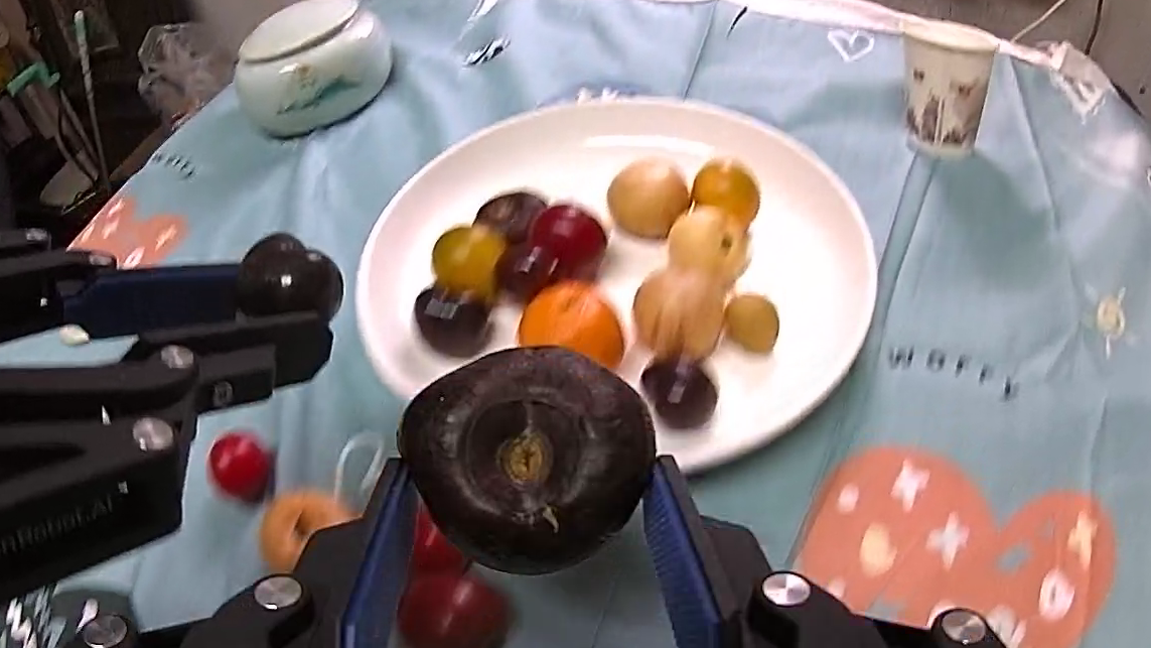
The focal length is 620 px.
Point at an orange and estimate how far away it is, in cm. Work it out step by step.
Location: (568, 315)
Opposite edges: (526, 307), (622, 332)
Apparent size = √((622 − 526)² + (332 − 307)²) = 99 px
Real size ≈ 4.1 cm
Depth = focal length × real size / apparent size = 620 × 4.1 / 99 = 25.7 cm
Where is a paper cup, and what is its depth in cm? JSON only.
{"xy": [948, 60], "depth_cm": 29.5}
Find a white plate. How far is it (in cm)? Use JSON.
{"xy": [814, 261], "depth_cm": 28.9}
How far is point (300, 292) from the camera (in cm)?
15.1
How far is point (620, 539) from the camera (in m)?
0.228
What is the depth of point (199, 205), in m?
0.429
